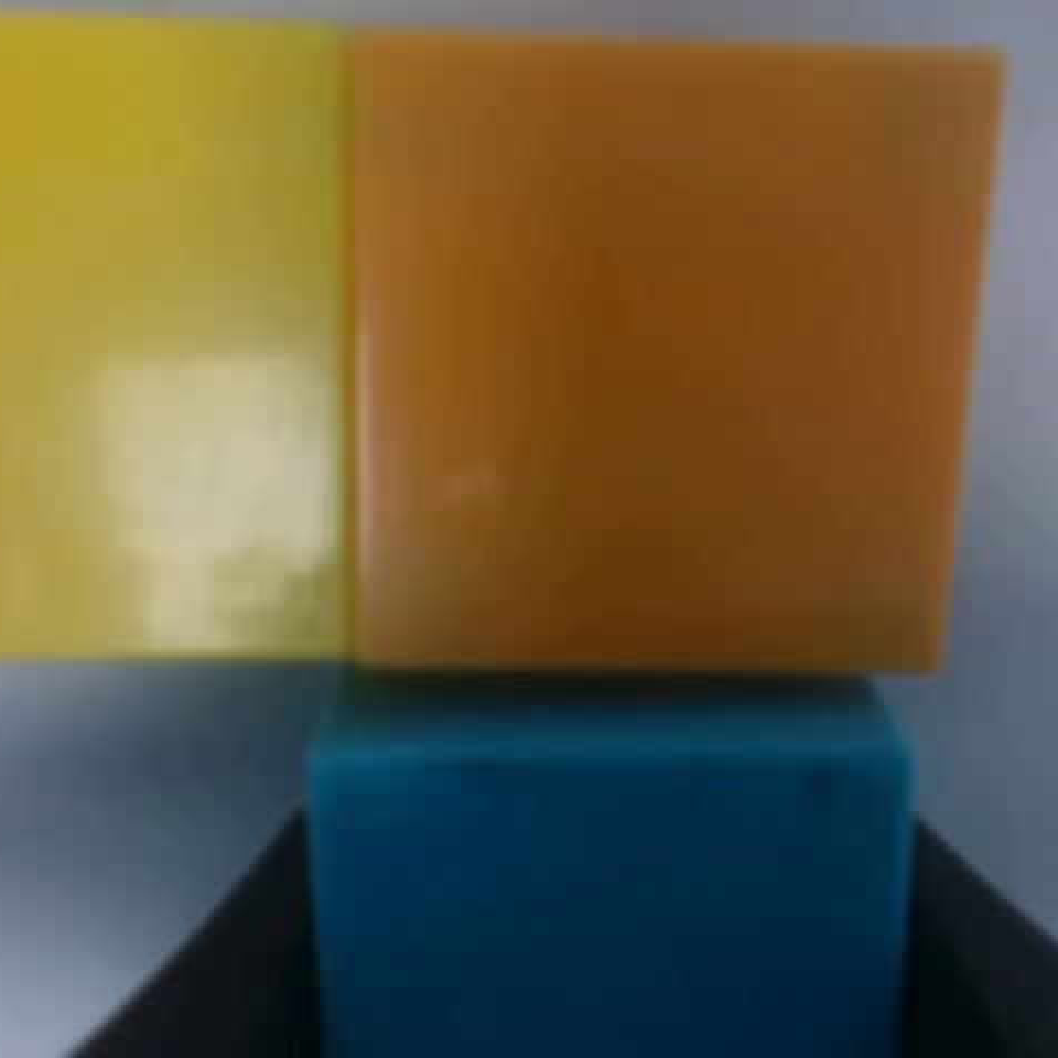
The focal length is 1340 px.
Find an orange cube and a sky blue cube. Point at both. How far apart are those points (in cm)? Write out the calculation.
Orange cube: at (675, 355), depth ≈ 9.2 cm
Sky blue cube: at (609, 871), depth ≈ 9.4 cm
Offset across the image ≈ 3.6 cm
Depth offset = 9.4 - 9.2 = 0.2 cm
Total distance = √(offset across the image² + depth offset²) = √(3.6² + 0.2²) = 3.6 cm
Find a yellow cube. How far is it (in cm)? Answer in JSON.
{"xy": [93, 331], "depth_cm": 9.6}
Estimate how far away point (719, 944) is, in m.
0.095
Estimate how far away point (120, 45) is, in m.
0.093
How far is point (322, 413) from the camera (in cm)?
9.4
